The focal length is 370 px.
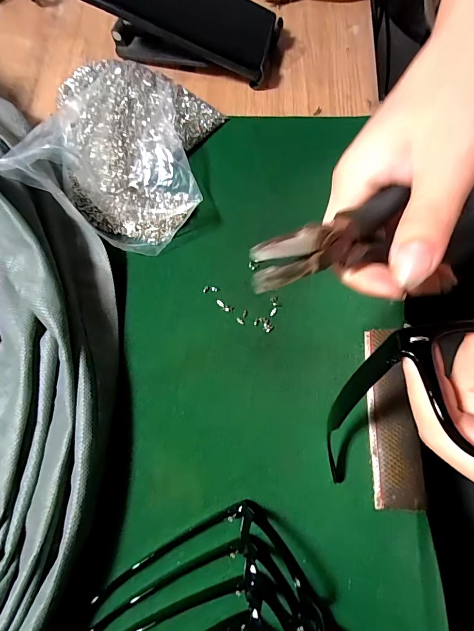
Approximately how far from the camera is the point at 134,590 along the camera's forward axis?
0.239 metres

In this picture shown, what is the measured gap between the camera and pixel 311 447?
0.255m

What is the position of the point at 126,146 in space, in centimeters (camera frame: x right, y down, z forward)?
(-9.2, -14.3, 30.5)

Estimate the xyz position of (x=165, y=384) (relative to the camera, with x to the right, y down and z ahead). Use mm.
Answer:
(-52, 49, 267)

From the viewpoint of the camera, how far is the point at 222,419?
0.263 meters

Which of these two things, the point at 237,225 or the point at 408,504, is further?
the point at 237,225

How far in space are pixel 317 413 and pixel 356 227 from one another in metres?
0.155

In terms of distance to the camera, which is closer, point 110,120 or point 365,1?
point 110,120

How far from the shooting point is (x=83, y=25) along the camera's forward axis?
0.379 m

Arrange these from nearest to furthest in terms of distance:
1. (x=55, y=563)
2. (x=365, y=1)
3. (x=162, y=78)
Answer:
(x=55, y=563) < (x=162, y=78) < (x=365, y=1)

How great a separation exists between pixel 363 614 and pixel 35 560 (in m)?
0.201

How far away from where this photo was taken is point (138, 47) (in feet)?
1.149

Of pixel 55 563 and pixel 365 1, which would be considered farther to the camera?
pixel 365 1

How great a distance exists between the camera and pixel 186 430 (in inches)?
10.26

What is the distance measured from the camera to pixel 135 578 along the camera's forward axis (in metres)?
0.242

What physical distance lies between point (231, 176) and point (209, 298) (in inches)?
4.49

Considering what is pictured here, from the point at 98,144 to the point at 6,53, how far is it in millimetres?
182

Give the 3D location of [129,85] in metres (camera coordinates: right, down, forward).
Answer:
(-0.091, -0.196, 0.306)

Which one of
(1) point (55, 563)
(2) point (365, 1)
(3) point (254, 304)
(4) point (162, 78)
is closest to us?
(1) point (55, 563)

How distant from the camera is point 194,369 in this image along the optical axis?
10.71 inches

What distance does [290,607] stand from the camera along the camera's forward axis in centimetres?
23.0

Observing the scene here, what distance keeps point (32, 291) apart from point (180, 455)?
14.9cm

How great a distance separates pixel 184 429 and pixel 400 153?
213 mm
